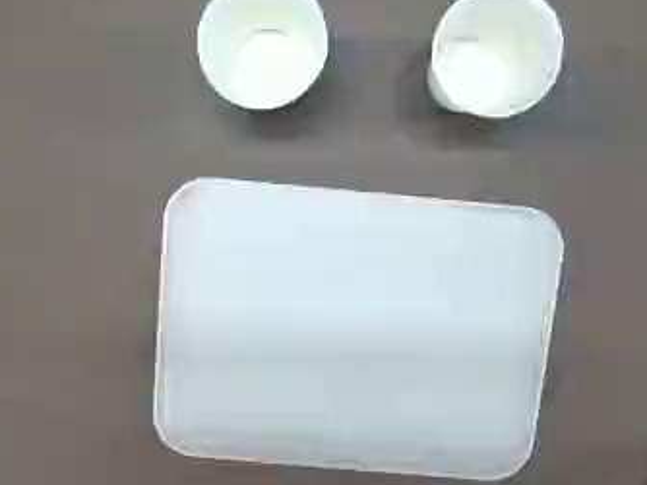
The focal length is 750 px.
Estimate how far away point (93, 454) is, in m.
0.610
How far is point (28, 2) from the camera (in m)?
0.549
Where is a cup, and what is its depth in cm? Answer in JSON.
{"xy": [264, 39], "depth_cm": 55.1}
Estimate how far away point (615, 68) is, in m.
0.553
